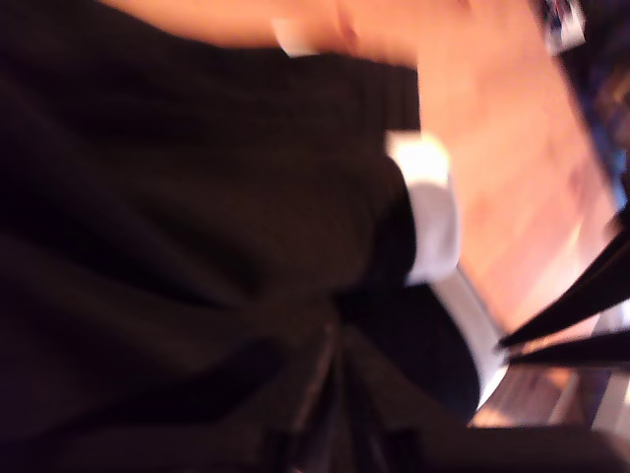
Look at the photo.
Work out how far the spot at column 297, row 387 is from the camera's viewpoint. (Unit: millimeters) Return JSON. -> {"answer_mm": 93}
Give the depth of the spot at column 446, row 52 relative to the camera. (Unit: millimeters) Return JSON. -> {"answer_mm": 379}
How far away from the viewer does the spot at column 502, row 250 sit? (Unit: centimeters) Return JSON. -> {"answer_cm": 36.7}
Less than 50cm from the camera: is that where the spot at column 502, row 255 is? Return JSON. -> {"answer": true}
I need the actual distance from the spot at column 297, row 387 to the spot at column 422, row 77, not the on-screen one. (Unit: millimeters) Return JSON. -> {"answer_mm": 311}
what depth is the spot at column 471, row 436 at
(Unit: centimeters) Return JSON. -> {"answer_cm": 5.5}
